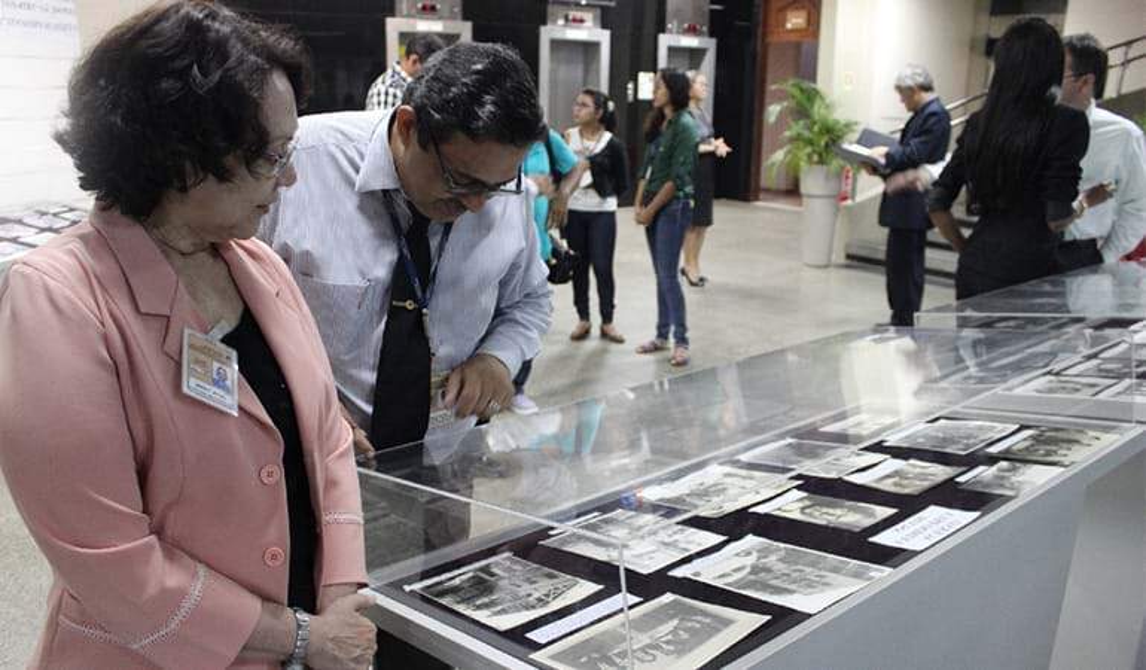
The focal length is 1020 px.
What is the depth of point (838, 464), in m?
2.127
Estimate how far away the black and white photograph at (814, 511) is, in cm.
185.1
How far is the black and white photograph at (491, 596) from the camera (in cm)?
149.8
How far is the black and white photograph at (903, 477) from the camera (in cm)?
204.3
